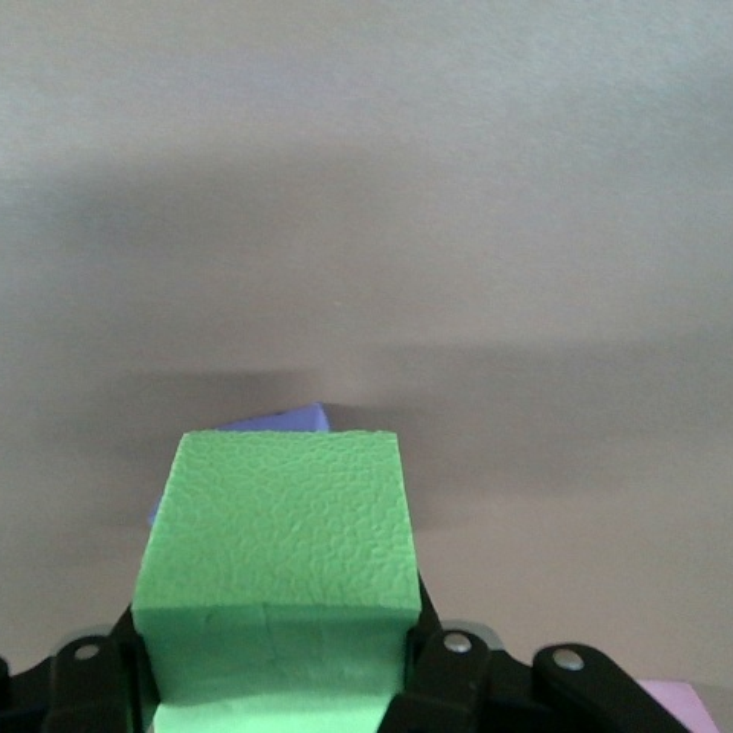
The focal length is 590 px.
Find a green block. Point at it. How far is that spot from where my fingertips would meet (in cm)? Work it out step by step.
Where the fingertips would meet: at (287, 584), depth ≈ 16.4 cm
Green block: at (277, 602), depth ≈ 11.5 cm
Ahead = object depth - fingertip depth = 11.5 - 16.4 = -4.9 cm
Right of the fingertips ≈ 0.1 cm
Down from the fingertips ≈ -1.4 cm
Distance = √(ahead² + right² + down²) = √((-4.9)² + 0.1² + (-1.4)²) = 5.1 cm
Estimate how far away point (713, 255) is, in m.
0.22
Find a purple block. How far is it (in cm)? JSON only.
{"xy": [307, 419], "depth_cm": 24.7}
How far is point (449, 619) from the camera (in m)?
0.30
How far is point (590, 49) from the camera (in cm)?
19.8
